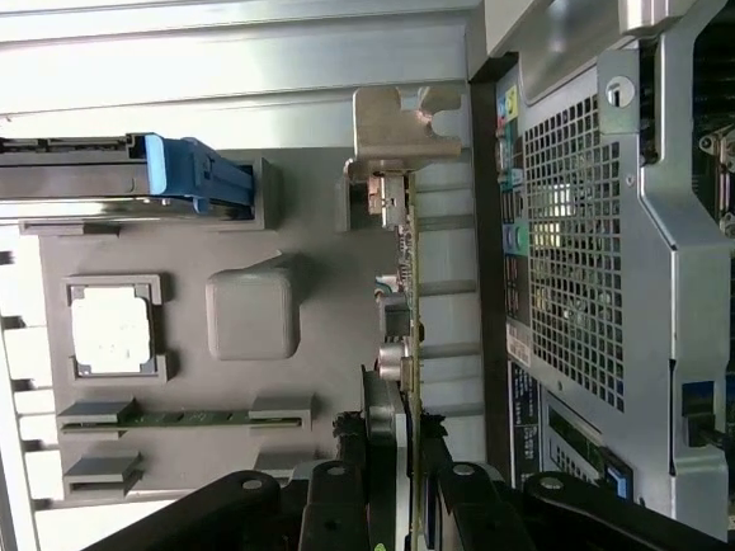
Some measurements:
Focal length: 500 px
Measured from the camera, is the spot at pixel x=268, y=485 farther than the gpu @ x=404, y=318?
nope

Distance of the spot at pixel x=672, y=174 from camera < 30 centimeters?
yep

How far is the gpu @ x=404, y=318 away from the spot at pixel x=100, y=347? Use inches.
Around 8.3 inches.

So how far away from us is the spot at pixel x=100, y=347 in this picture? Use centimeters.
I'd say 28.3 centimeters.

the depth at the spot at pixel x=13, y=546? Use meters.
Depth: 0.317 meters.

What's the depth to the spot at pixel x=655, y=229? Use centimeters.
Roughly 14.6 centimeters from the viewpoint.

